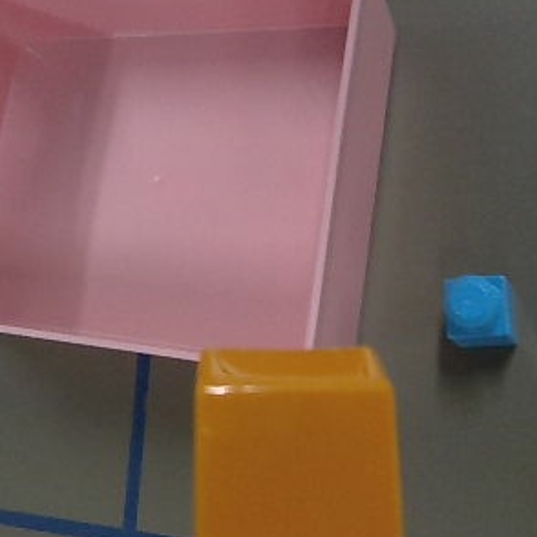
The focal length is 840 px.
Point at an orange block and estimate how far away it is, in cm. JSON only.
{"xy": [298, 488], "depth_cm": 11.8}
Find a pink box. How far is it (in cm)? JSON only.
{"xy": [132, 136], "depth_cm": 59.9}
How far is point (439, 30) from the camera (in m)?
0.52
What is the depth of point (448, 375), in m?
0.47
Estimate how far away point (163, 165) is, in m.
0.58
